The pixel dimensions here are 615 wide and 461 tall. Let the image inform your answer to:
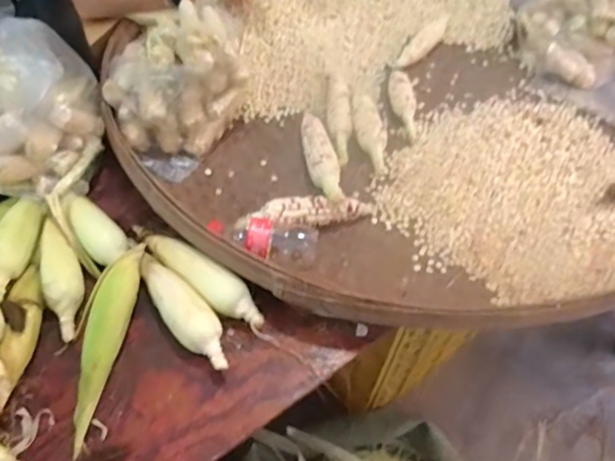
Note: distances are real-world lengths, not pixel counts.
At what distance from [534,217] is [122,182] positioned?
0.675m

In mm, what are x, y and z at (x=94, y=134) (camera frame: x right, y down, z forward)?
(-351, -159, 848)

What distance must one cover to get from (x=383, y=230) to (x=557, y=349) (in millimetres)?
931

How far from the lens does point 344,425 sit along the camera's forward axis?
1095mm

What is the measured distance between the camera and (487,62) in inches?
45.02

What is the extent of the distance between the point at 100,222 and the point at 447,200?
56.4 centimetres

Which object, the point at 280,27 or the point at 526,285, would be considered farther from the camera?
the point at 280,27

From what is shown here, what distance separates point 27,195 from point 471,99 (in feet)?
2.736

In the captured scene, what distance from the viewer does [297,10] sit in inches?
45.43

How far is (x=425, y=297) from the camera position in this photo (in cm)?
76.4

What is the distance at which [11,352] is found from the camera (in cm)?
65.1

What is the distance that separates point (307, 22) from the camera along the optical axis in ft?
3.734

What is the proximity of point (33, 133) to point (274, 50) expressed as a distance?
507mm

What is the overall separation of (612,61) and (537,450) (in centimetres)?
96.0

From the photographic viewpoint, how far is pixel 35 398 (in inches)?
26.28

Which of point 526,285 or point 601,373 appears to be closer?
point 526,285

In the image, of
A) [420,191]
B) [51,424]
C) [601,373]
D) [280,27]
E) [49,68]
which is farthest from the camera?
[601,373]

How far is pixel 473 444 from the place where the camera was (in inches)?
53.18

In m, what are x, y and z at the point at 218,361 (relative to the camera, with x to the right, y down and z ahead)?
(-0.116, 0.171, 0.671)

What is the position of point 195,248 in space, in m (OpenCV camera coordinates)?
(-0.165, 0.027, 0.754)

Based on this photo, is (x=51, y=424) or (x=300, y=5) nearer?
(x=51, y=424)

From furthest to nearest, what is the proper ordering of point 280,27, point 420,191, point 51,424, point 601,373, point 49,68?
1. point 601,373
2. point 280,27
3. point 420,191
4. point 49,68
5. point 51,424

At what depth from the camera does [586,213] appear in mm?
861
